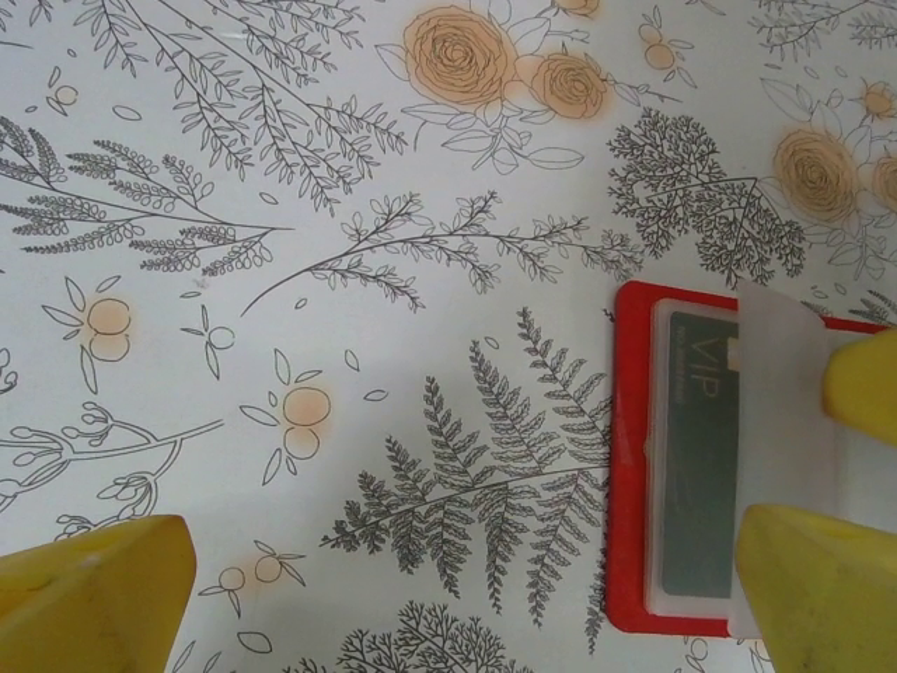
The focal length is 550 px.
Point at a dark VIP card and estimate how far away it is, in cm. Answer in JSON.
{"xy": [702, 403], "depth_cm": 17.1}
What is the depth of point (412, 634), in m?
0.15
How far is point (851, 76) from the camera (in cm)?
23.0
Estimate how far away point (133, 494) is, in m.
0.14
